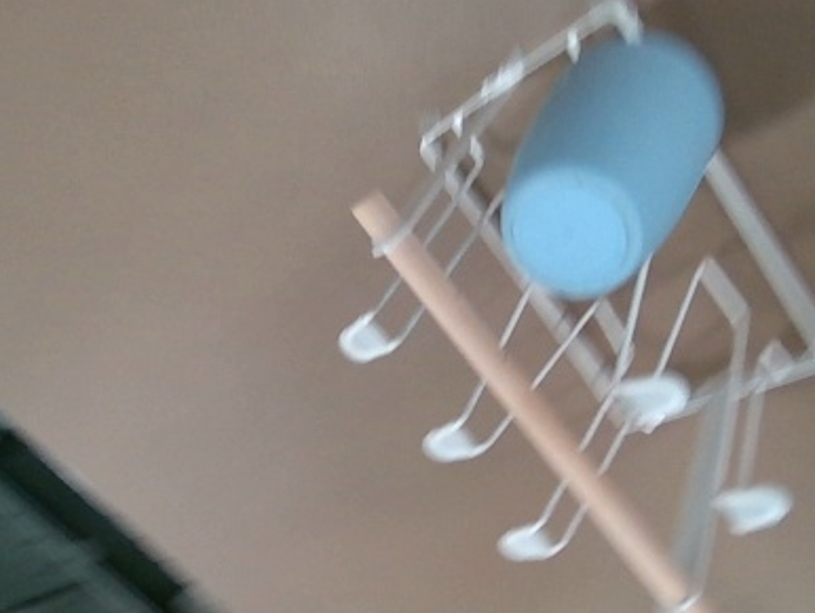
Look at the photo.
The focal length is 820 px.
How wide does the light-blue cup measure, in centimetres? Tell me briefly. Around 6.6 cm, I'd say.
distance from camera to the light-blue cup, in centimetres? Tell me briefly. Around 28.1 cm.
